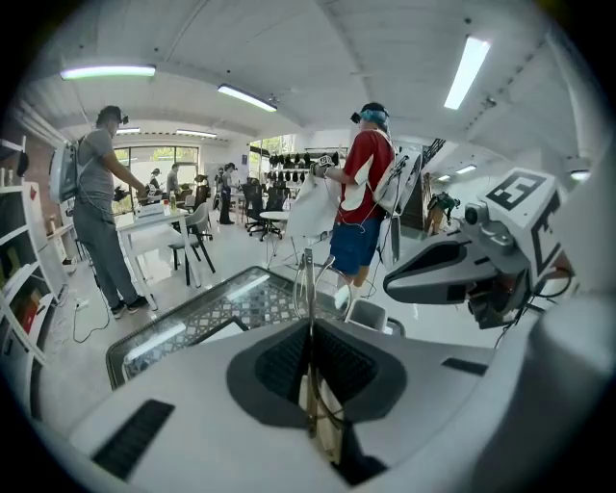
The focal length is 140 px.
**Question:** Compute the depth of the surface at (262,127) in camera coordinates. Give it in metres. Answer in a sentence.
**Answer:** The camera is separated from the surface at (262,127) by 3.357 m.

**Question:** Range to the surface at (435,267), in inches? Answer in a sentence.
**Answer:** The surface at (435,267) sits 4.3 in from the camera.

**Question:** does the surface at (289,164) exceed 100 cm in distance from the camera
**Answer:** yes

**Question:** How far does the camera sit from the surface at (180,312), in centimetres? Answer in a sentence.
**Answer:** Seen from the camera, the surface at (180,312) lies at a depth of 33.3 cm.

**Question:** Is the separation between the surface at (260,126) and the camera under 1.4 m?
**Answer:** no

